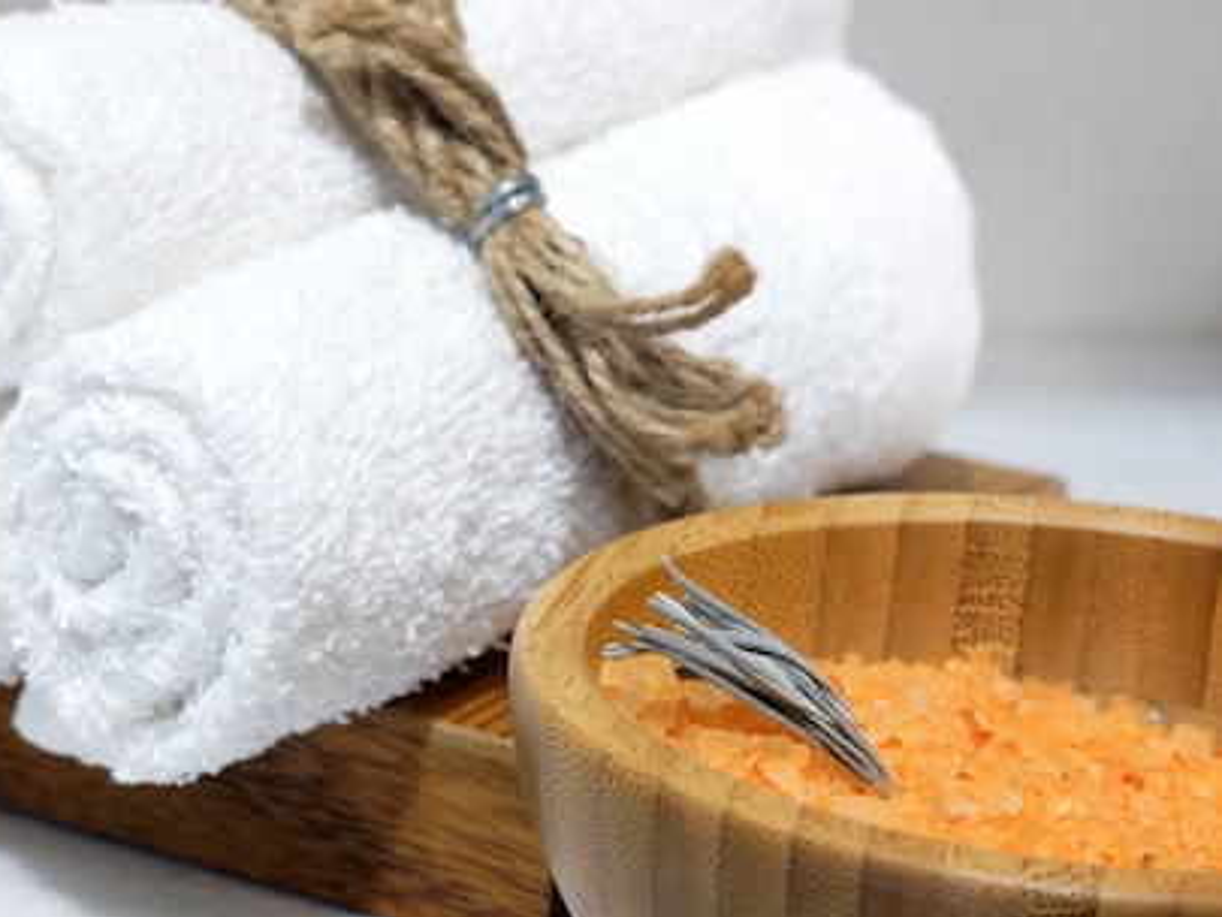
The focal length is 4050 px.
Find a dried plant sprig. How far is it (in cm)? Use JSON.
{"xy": [752, 671], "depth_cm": 66.6}
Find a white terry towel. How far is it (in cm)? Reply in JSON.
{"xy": [429, 432], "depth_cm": 73.5}
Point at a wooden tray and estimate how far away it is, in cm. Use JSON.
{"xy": [260, 815], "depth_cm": 77.0}
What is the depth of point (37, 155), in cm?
73.5
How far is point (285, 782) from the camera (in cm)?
76.5
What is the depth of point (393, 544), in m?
0.72
